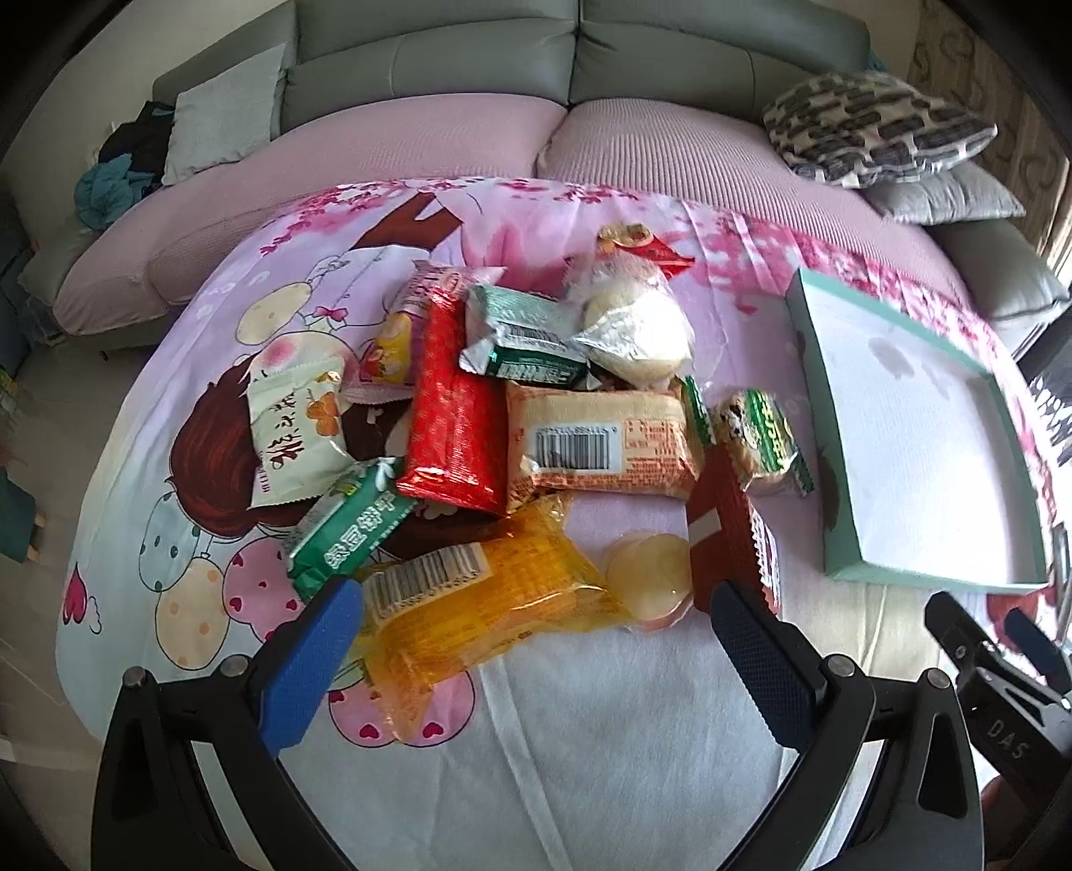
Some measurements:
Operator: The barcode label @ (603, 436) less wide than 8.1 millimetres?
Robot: No.
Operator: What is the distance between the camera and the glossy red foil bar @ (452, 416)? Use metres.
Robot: About 0.181 metres.
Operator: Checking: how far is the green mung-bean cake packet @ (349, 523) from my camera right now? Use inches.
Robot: About 5.9 inches.
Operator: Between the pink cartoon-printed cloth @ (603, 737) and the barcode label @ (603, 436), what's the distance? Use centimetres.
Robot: About 13.1 centimetres.
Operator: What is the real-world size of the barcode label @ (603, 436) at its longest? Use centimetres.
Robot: About 4.1 centimetres.
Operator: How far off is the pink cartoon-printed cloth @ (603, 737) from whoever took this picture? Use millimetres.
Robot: About 143 millimetres.
